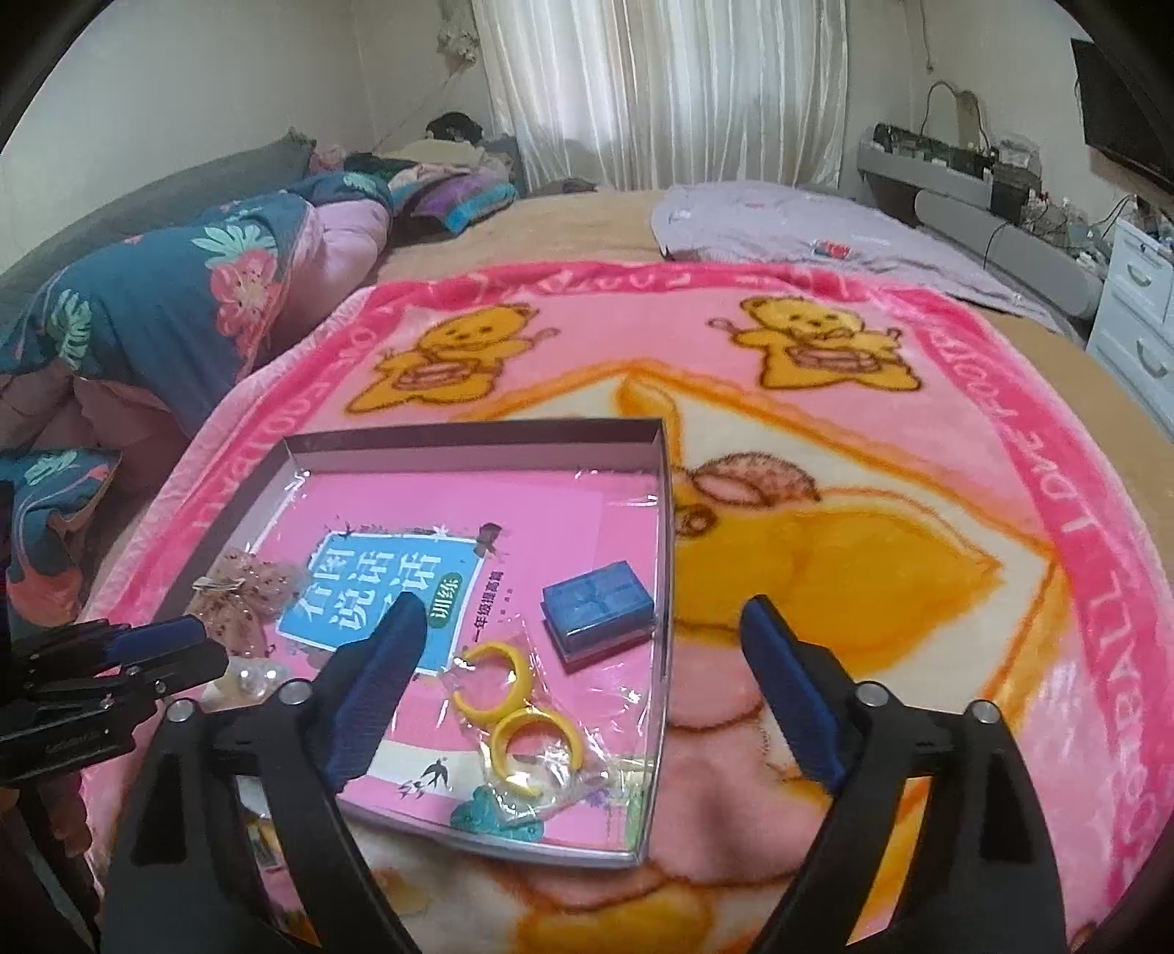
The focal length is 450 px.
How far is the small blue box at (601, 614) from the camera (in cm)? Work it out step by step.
Actual span: about 4.6 cm
Edge pixels: (550, 633), (651, 596)
Span in pixels = sqrt((651 - 550)^2 + (633 - 596)^2) = 108 px
Depth = focal length * actual span / span in pixels = 450 * 4.6 / 108 = 19.2 cm
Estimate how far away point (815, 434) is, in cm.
28.8
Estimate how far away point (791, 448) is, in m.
0.281
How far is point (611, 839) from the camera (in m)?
0.130
